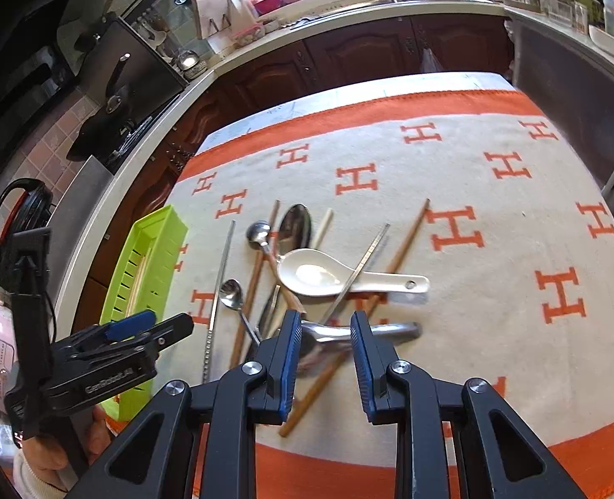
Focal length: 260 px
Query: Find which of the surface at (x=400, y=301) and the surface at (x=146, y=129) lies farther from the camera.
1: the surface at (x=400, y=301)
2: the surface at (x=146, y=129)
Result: 2
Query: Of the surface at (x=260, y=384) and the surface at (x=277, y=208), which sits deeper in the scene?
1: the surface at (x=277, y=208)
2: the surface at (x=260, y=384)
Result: 1
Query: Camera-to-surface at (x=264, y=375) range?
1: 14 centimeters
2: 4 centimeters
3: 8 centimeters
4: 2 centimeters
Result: 3
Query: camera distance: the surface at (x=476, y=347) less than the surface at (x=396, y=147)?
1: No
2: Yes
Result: 2
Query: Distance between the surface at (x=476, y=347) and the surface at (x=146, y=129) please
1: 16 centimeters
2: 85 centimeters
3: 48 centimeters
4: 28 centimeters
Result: 2
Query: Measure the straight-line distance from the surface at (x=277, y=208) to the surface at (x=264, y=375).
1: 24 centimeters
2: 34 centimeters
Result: 1
